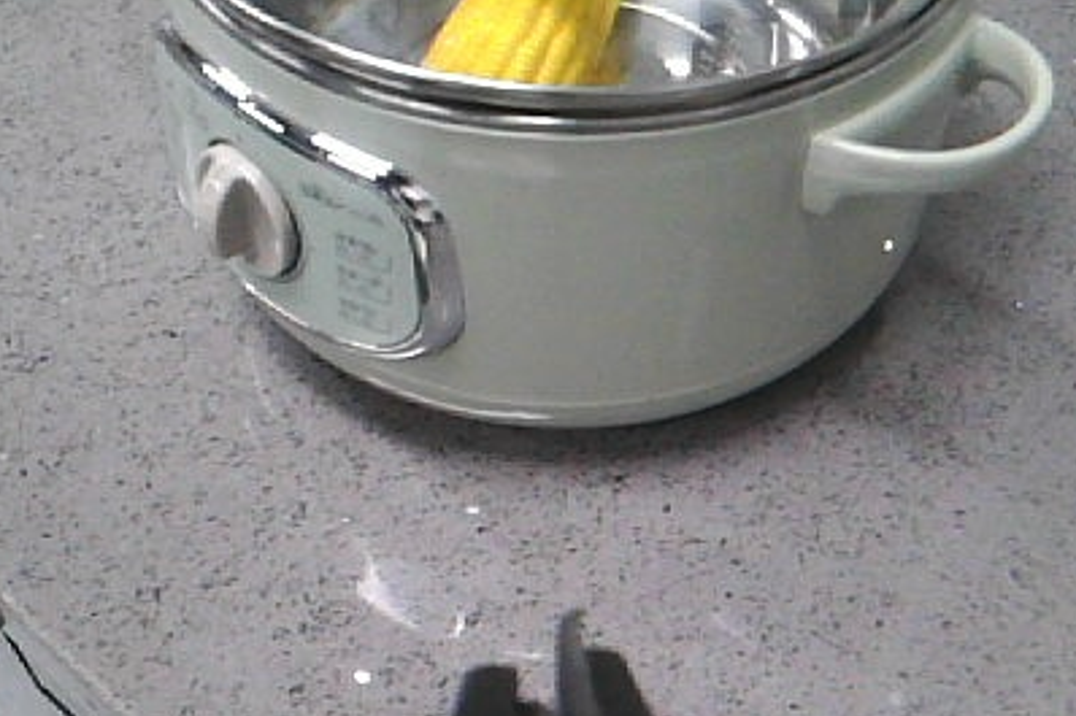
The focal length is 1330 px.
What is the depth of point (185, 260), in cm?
47.4
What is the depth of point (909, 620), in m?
0.382
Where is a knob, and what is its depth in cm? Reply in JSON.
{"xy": [241, 214], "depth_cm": 36.3}
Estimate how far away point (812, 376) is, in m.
0.439
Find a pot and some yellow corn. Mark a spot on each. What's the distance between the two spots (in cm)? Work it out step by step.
Pot: at (615, 252), depth ≈ 34.1 cm
Yellow corn: at (536, 17), depth ≈ 41.1 cm
Offset in the image plane ≈ 8.2 cm
Depth offset = 41.1 - 34.1 = 7.0 cm
Distance = sqrt(offset in the image plane^2 + depth offset^2) = sqrt(8.2^2 + 7.0^2) = 10.8 cm
